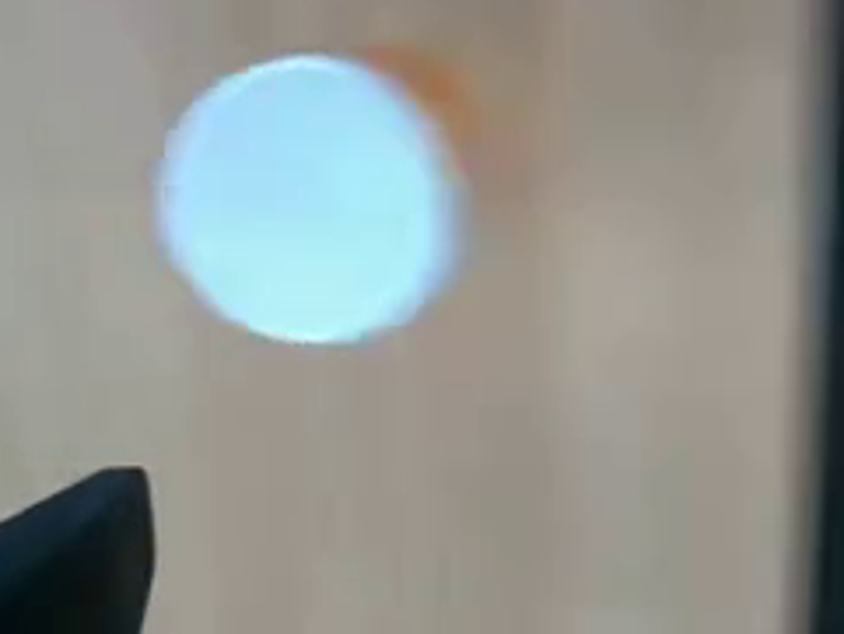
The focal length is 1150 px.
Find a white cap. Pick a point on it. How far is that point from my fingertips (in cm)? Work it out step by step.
Where the fingertips would meet: pixel (579, 539), depth ≈ 10.9 cm
White cap: pixel (306, 187), depth ≈ 18.2 cm
Forward = object depth - fingertip depth = 18.2 - 10.9 = 7.3 cm
Right of the fingertips ≈ -3.6 cm
Down from the fingertips ≈ -4.3 cm
Total distance = √(forward² + right² + down²) = √(7.3² + (-3.6)² + (-4.3)²) = 9.2 cm
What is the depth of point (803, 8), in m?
0.227
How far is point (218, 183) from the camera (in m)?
0.183
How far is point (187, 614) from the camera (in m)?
0.289
